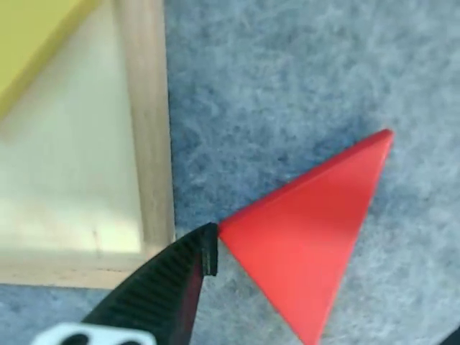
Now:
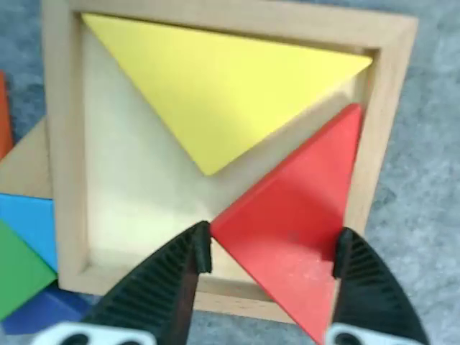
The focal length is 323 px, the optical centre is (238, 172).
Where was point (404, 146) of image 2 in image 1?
[197, 76]
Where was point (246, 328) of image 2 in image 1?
[92, 298]
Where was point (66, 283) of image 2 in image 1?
out of view
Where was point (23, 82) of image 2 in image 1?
out of view
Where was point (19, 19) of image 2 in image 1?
out of view
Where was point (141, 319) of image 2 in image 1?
on the gripper
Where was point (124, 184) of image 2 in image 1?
out of view
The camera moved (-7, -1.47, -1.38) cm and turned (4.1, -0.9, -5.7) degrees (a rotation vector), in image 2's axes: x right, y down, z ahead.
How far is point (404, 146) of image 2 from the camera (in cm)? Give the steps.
Match in image 1: (197, 76)
Lens distortion: small
Corrected for the turn = (197, 76) rotated by (-4.1, 0.9, 5.7) degrees = (211, 98)
Shift in x = 211 - 404 = -193 px
Pixels from centre = 211 - 238 = -27 px
Depth = (focal length * move right - pixels from centre * move ahead) / shift = (323 * (-7) - (-27) * (-1.38)) / (-193) = (-2261 - 37.26) / (-193) = -2298.26 / (-193) = 11.9 cm
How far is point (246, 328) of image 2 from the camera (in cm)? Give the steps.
Match in image 1: (92, 298)
Lens distortion: small
Corrected for the turn = (92, 298) rotated by (-4.1, 0.9, 5.7) degrees = (81, 309)
Shift in x = 81 - 246 = -165 px
Pixels from centre = 81 - 238 = -157 px
Depth = (focal length * move right - pixels from centre * move ahead) / shift = (323 * (-7) - (-157) * (-1.38)) / (-165) = (-2261 - 216.66) / (-165) = -2477.66 / (-165) = 15.0 cm
